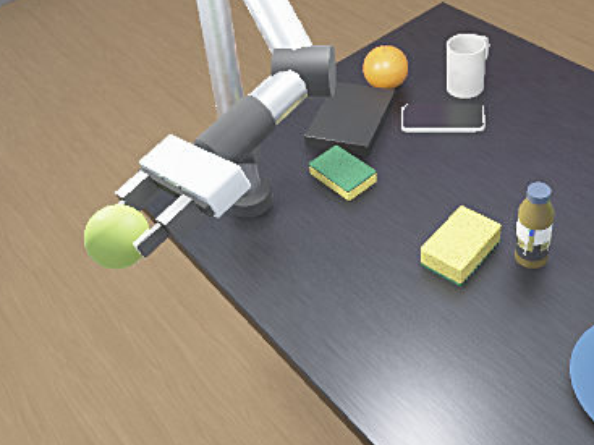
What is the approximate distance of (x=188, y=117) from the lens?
2.92 meters

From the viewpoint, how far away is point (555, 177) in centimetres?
122.6

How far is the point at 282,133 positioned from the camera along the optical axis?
1.39m

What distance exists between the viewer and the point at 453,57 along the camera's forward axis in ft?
4.39

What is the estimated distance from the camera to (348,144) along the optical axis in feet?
4.30

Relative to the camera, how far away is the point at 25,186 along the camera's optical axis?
2.75m

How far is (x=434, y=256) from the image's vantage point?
1.10 metres

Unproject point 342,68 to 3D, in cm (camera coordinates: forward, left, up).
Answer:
(150.0, -8.8, 30.6)

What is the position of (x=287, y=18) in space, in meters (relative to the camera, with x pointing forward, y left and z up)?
(0.838, 0.012, 0.228)

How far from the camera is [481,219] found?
3.719 feet

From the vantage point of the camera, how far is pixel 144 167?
2.678 feet
